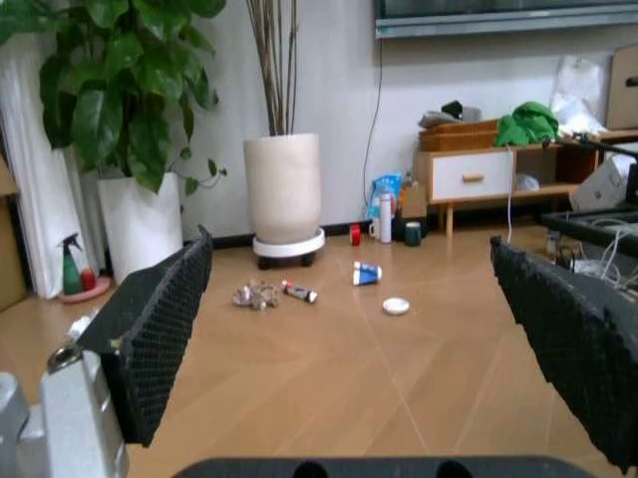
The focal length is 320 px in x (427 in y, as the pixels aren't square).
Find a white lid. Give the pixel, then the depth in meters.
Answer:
[396,305], 1.168 meters

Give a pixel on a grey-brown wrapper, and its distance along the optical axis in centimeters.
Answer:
(256,295), 128.7 centimeters

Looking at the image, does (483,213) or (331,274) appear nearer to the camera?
(331,274)

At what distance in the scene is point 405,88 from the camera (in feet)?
6.762

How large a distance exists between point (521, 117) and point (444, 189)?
0.627 m

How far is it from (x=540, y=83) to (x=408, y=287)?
5.415 ft

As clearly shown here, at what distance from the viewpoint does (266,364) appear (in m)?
0.949

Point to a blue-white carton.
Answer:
(366, 273)

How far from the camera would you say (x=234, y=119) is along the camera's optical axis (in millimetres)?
2023

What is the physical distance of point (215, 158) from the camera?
2.053 meters

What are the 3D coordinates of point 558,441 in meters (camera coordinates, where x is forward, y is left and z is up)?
(0.636, -0.488, -0.300)

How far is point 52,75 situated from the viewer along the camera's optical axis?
1.363m

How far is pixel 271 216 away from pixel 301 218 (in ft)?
0.487

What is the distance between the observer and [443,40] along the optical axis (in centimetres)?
203.3

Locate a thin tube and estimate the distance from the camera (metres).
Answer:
[299, 291], 1.339 metres

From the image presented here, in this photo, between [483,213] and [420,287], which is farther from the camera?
[483,213]

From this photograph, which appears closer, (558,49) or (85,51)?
(85,51)

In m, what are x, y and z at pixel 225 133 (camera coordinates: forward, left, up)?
(2.034, 0.572, 0.516)

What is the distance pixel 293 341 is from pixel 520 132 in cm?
171.5

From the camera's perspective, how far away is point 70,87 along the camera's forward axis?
53.70 inches

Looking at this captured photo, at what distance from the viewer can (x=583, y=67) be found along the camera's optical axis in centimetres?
207.7
